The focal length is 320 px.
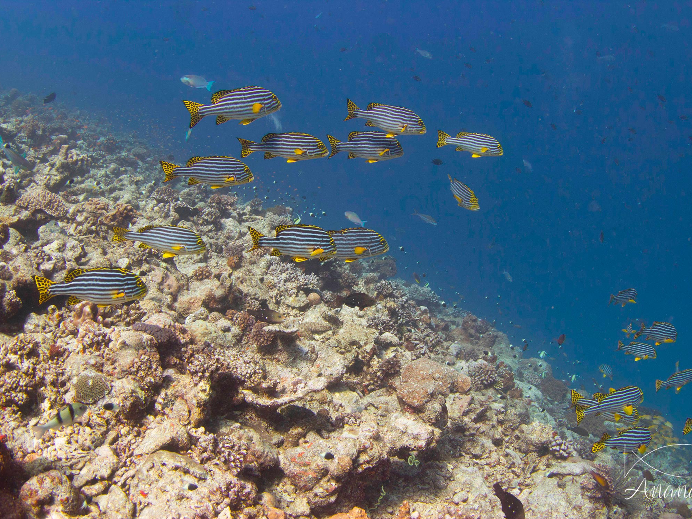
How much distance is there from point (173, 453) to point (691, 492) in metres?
15.3

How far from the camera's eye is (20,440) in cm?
314

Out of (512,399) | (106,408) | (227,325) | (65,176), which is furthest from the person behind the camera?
(65,176)

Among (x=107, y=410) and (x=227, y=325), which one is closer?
(x=107, y=410)

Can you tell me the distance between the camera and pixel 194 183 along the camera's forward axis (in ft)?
17.0

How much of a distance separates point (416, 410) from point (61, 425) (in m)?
5.20

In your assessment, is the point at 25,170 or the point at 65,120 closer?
the point at 25,170

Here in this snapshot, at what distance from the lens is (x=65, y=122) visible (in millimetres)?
25753

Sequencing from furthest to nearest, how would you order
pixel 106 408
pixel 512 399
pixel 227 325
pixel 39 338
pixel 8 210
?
1. pixel 512 399
2. pixel 8 210
3. pixel 227 325
4. pixel 39 338
5. pixel 106 408

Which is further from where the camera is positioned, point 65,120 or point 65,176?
point 65,120

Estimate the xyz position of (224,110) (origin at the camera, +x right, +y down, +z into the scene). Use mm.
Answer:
(-1804, -2221, 4750)

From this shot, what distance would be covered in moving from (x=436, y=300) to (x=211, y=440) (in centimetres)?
1851

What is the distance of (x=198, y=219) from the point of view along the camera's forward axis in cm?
1067

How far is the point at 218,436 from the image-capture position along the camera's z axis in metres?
3.73

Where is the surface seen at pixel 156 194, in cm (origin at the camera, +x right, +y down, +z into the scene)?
(-693, -237, 1167)

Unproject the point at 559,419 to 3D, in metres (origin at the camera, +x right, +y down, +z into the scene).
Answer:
(8.15, 6.11, 12.10)

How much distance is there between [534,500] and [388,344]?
12.8 ft

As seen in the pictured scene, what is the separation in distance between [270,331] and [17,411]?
309 cm

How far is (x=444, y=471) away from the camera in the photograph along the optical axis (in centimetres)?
554

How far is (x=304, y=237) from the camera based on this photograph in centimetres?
408

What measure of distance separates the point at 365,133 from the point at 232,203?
25.5 feet

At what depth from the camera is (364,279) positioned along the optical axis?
13381 mm

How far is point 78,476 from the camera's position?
10.0 ft
